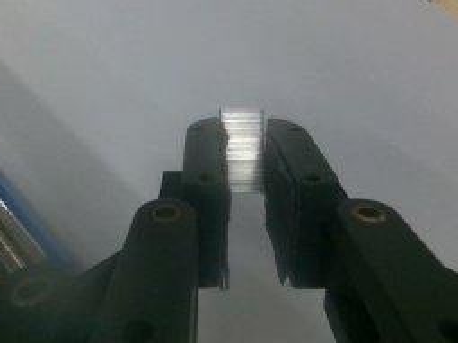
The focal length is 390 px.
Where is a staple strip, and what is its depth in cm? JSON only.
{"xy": [241, 148], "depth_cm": 9.4}
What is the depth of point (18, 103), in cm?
15.5
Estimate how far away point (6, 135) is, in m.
0.150
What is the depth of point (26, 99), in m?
0.156
